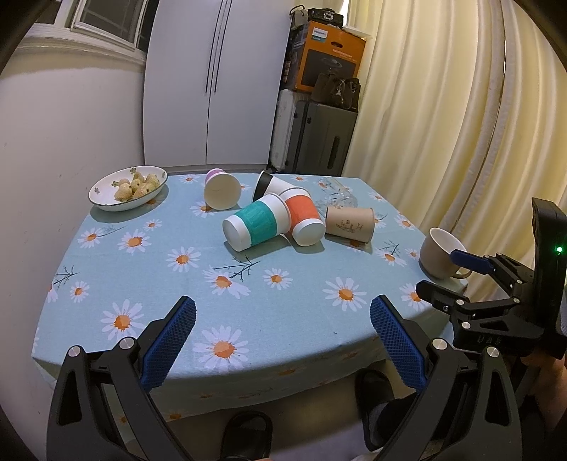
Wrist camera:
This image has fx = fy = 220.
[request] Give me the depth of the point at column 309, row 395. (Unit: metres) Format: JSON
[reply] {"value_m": 0.509}
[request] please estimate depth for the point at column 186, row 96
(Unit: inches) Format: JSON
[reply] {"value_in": 47.1}
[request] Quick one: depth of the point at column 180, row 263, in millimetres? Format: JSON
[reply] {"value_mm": 298}
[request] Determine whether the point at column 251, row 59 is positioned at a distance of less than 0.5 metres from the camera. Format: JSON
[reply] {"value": false}
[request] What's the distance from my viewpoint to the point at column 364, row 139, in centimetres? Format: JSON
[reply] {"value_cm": 120.3}
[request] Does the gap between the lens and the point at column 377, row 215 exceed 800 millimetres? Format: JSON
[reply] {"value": false}
